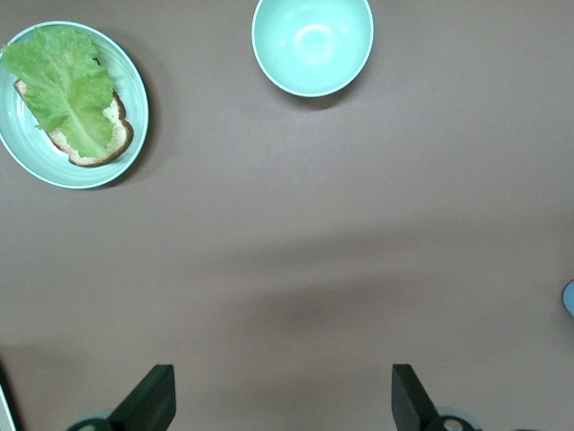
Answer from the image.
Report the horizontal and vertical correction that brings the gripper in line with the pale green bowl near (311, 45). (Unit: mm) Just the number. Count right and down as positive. [+15, -264]
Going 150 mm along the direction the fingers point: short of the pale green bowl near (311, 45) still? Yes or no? yes
